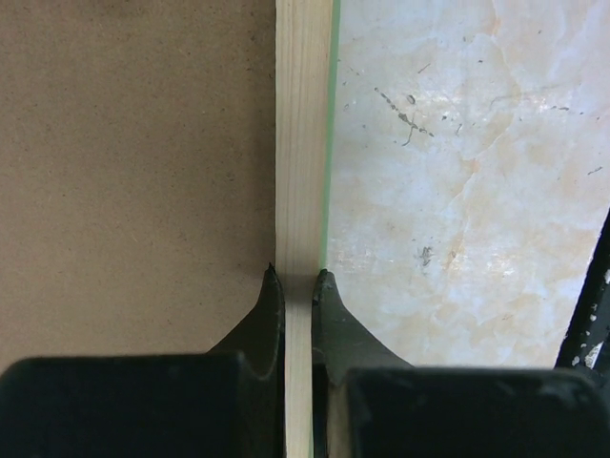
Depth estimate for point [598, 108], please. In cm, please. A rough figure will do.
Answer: 17 cm.
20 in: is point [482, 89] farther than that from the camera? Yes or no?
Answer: no
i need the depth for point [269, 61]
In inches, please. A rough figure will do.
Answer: Roughly 6 in.
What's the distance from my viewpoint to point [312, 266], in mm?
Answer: The camera is 138 mm from point [312, 266].
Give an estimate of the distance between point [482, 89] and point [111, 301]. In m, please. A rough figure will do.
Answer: Estimated: 0.19 m.
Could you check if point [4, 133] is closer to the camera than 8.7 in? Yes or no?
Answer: yes
